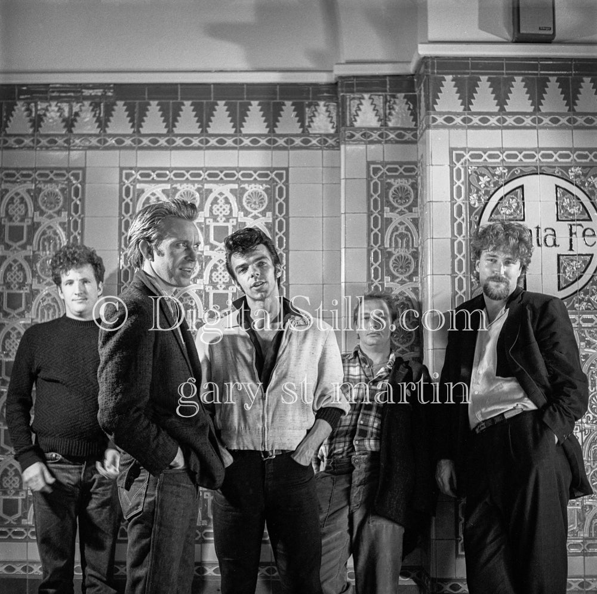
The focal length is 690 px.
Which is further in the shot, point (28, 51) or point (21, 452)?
point (28, 51)

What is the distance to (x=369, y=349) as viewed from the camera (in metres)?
2.88

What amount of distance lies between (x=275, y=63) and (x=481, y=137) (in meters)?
1.03

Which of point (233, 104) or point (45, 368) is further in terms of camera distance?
point (233, 104)

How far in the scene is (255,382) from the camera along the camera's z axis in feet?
7.80

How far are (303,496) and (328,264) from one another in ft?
4.02

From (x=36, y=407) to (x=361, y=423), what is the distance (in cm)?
131

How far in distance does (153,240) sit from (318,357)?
72cm

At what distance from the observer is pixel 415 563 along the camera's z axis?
118 inches

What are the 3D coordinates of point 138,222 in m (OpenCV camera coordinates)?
(-0.53, -0.24, 2.25)

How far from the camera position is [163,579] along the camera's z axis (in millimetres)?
1892

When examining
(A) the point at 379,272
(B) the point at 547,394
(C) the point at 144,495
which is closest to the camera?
(C) the point at 144,495

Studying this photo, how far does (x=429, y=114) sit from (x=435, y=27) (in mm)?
368

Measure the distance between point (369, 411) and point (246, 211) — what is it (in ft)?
3.59

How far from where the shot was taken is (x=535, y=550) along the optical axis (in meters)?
2.48

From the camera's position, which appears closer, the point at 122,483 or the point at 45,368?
the point at 122,483

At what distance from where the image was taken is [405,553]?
2.81 metres

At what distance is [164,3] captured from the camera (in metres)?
3.21

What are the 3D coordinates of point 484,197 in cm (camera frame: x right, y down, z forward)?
(81, -43, 297)

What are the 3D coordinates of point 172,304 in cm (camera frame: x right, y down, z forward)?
(-38, 2, 208)

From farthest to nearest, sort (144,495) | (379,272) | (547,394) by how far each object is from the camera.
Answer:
(379,272)
(547,394)
(144,495)

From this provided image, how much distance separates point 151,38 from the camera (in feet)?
10.6

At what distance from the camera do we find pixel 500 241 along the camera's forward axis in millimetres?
2818
